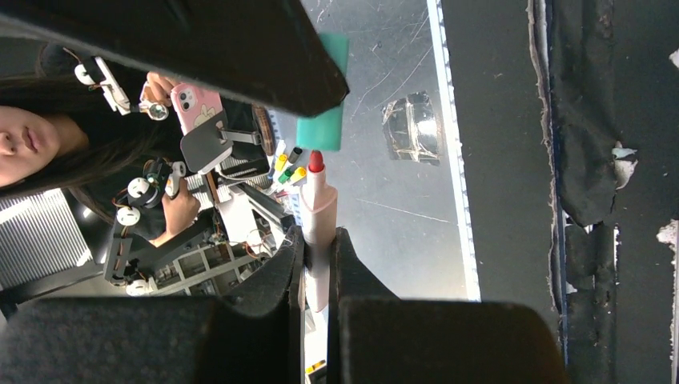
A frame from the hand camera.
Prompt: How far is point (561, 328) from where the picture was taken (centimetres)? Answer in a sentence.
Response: The distance from the camera to point (561, 328) is 17.9 centimetres.

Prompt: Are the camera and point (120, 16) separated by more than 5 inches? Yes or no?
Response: No.

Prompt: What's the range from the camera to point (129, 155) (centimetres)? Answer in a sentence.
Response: From where the picture was taken, point (129, 155) is about 87.0 centimetres away.

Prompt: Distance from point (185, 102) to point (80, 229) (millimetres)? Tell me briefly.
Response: Straight-line distance, point (80, 229) to point (185, 102): 3568 millimetres.

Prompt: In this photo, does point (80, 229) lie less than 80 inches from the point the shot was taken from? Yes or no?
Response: No.

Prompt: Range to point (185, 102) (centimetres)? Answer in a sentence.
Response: The camera is separated from point (185, 102) by 48.6 centimetres.

